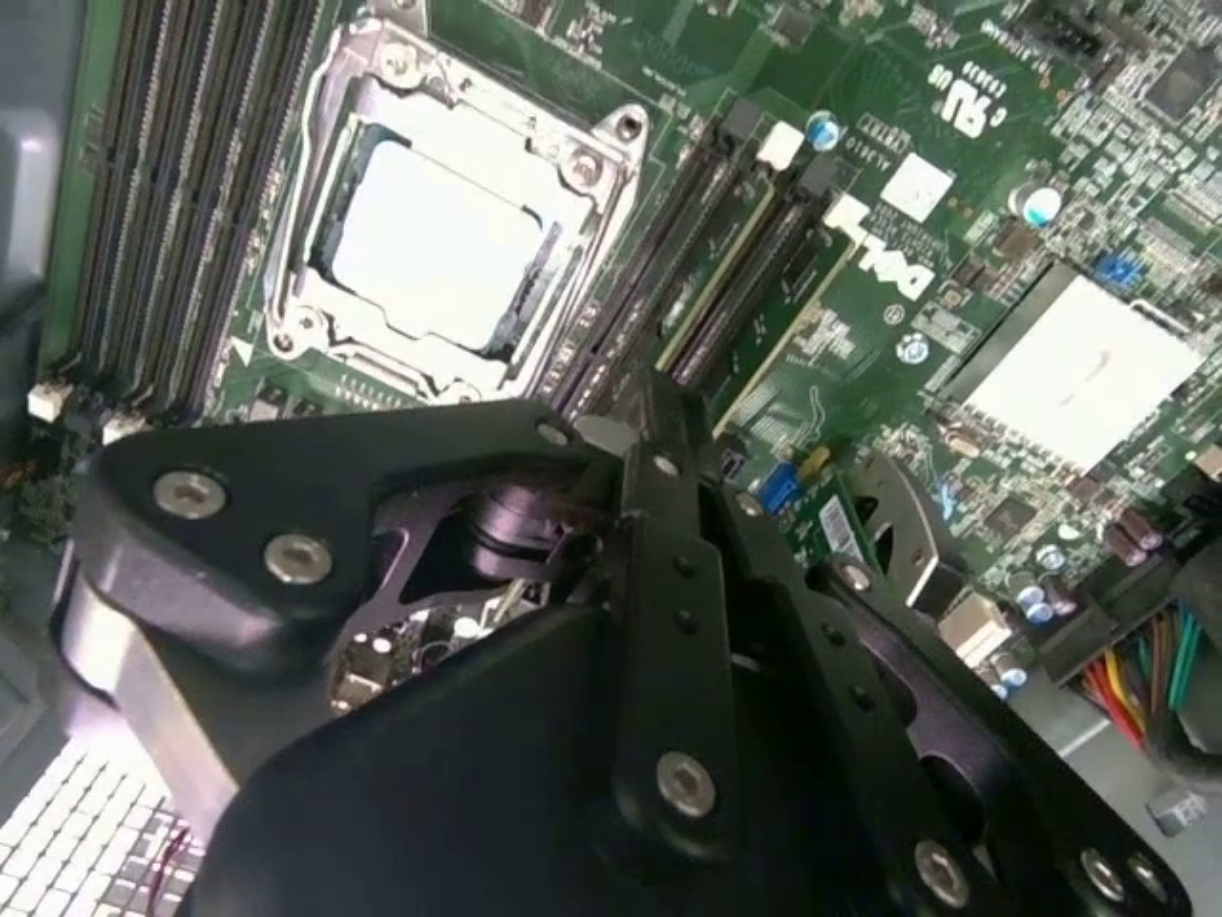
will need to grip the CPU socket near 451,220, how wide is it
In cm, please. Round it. 8
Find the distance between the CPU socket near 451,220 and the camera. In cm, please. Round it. 18
